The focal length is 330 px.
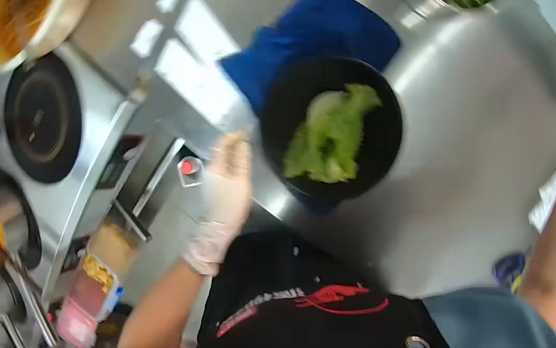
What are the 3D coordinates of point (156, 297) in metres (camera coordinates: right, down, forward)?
(-0.150, 0.152, 0.359)

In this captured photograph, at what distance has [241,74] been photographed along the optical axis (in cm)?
47.3

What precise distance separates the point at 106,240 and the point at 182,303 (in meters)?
0.82

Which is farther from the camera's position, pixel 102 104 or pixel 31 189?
pixel 31 189

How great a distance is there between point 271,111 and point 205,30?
0.555ft

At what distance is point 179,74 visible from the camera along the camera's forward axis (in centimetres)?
48.9

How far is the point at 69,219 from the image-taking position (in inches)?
22.94

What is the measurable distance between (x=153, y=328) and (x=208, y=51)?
1.315 feet

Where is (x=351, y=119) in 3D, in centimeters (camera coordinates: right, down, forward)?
(9.6, -7.1, 41.7)

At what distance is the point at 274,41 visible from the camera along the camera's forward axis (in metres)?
0.45

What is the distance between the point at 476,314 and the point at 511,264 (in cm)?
38.0

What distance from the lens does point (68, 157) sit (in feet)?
1.79

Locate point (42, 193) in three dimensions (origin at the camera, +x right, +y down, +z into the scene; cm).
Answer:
(-52.4, 4.8, 58.1)

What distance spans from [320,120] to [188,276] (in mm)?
262

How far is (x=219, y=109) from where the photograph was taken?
498mm

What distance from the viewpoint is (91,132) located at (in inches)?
20.82

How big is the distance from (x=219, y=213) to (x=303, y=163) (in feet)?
0.45

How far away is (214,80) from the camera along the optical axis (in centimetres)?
48.2

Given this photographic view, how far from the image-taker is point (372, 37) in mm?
447
